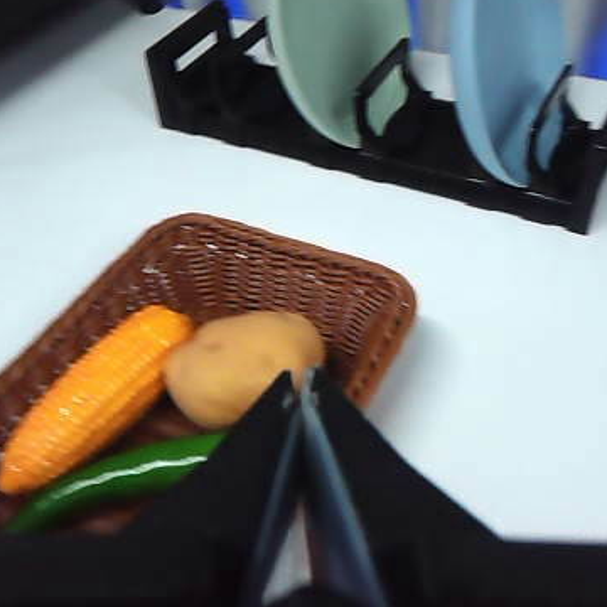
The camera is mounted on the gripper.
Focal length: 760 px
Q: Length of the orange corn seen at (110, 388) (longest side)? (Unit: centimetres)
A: 13.1
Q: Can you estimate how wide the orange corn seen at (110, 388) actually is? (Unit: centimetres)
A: 4.5
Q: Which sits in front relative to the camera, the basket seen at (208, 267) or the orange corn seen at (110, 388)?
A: orange corn
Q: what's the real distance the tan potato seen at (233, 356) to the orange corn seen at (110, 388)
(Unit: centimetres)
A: 7.1
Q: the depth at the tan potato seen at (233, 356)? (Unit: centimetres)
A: 40.7
